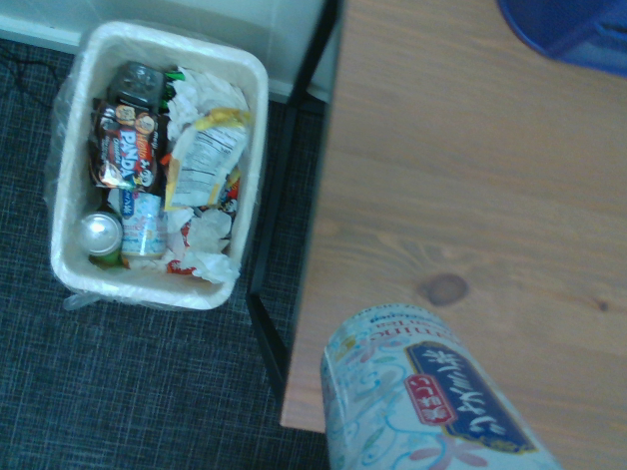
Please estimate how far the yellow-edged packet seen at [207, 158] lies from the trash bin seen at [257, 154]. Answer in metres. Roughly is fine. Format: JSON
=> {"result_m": 0.07}
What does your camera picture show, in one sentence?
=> It shows a patterned drink container near the edge of a wooden table, with a lined white bin full of wrappers, cans and tissues on the floor beside it.
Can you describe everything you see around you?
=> I'm looking down at a wooden tabletop with a light blue, floral-patterned drink container with Japanese writing close to me and part of a dark blue object at the top corner. To the left, on a dark carpet, a white bin with a clear liner holds cans, wrappers and crumpled tissue. A black table leg stands between the bin and the tabletop.
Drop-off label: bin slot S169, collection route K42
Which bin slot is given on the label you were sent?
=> S169
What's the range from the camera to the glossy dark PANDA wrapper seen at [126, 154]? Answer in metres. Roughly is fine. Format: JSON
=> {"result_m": 0.74}
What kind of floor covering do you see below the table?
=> Dark carpet
